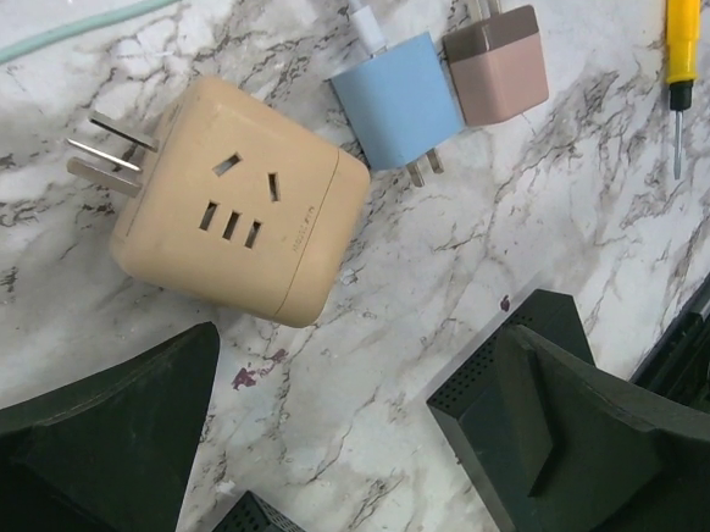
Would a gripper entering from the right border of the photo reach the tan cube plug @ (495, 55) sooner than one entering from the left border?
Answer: yes
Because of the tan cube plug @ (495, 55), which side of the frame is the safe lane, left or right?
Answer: left
